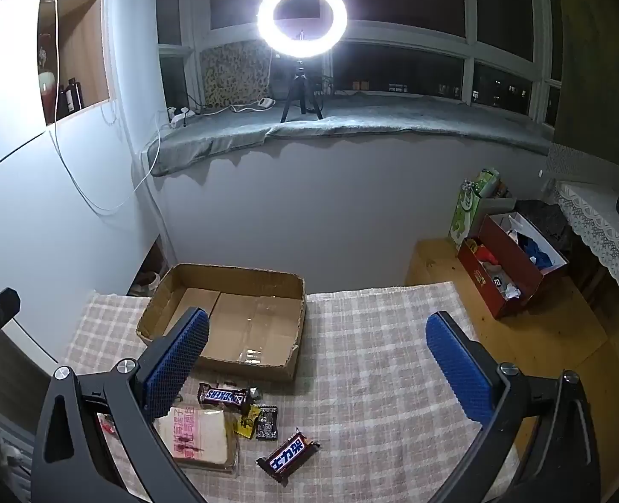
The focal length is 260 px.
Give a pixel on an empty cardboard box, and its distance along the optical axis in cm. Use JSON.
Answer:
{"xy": [229, 361], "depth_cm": 31.1}

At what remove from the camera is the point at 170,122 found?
87.7 cm

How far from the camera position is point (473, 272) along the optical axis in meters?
0.76

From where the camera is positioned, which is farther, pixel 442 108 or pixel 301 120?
pixel 442 108

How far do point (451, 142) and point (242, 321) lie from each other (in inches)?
30.49

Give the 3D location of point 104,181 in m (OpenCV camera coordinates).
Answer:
(-0.570, -0.182, 0.544)

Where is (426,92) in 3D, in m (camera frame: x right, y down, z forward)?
(0.685, -0.924, 1.224)

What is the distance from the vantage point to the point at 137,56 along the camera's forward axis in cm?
55.1

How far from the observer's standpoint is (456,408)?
0.28 metres

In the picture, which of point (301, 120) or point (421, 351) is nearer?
point (421, 351)

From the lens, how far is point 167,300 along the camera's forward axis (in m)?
0.43

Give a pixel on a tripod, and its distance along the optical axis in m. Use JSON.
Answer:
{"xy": [302, 14], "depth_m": 0.932}

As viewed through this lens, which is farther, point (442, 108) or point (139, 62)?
point (442, 108)

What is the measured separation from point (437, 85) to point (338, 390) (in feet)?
5.30

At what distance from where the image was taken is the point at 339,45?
3.512 ft

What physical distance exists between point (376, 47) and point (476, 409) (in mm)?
1556

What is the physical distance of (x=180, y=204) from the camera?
31.73 inches

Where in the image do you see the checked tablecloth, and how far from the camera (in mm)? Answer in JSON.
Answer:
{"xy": [378, 351], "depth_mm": 378}

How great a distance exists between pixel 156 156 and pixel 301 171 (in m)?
0.46

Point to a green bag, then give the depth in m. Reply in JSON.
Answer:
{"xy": [472, 206], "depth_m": 0.754}

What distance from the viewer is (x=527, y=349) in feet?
1.76
